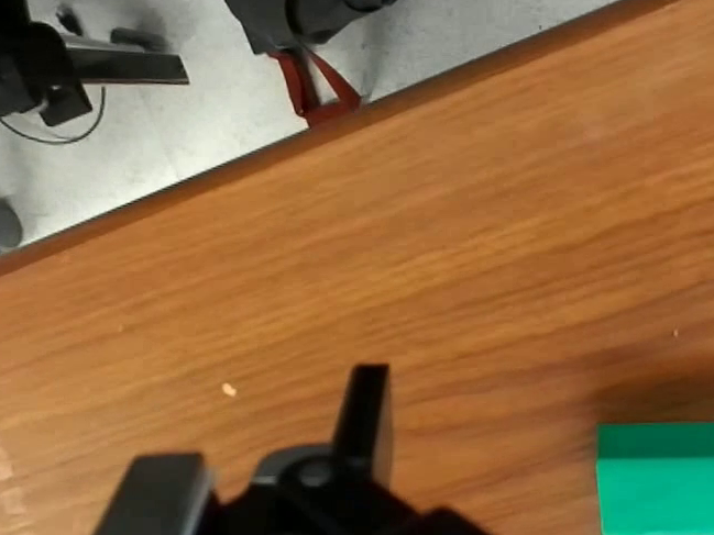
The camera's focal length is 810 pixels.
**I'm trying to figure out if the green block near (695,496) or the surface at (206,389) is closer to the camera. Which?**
The green block near (695,496)

